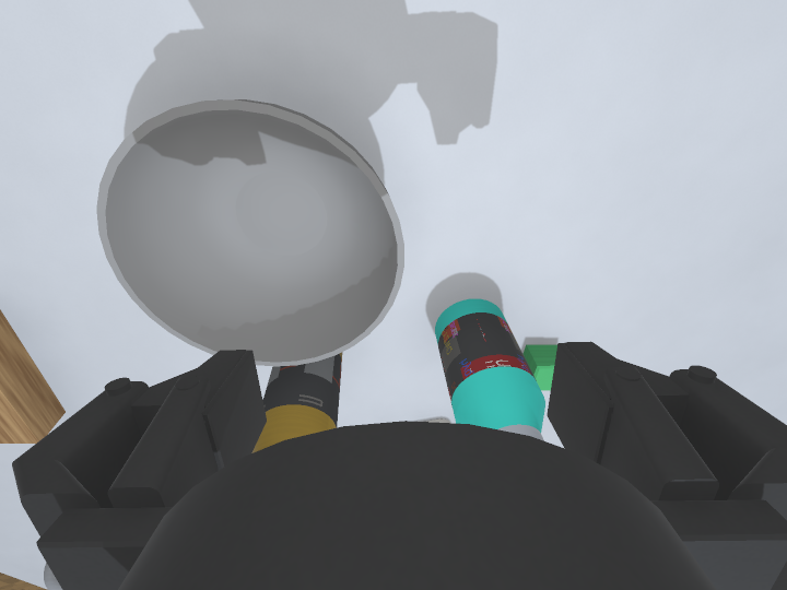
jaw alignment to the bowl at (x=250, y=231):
left 8.2cm; up 1.5cm
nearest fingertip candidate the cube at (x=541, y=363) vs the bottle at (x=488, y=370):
the bottle
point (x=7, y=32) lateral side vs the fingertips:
left
